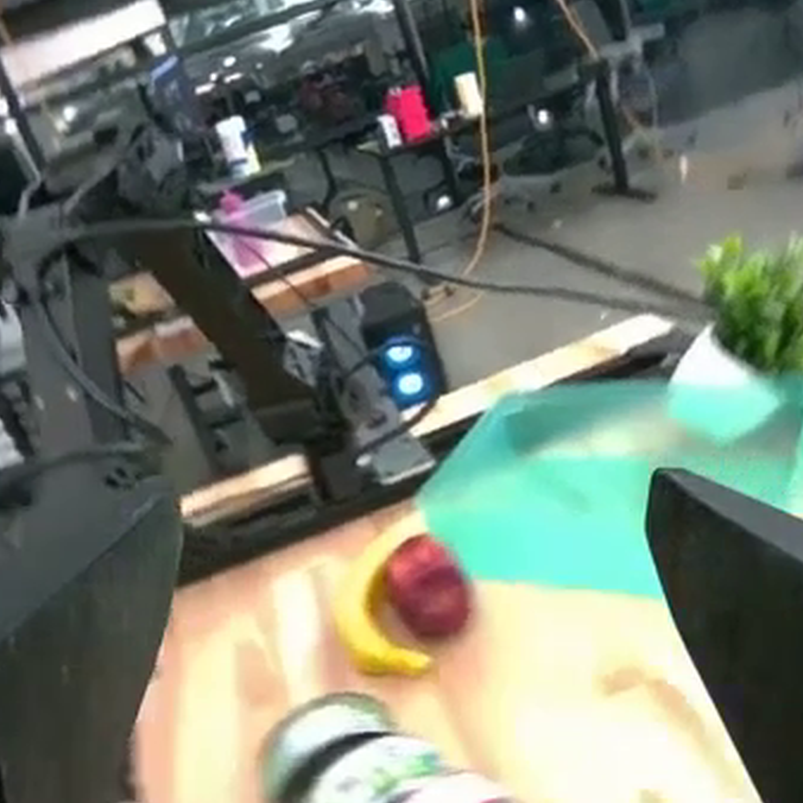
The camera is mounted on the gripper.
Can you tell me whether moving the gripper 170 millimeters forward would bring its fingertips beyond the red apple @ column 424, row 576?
Nope.

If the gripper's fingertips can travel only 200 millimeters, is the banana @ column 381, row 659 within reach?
Nope.

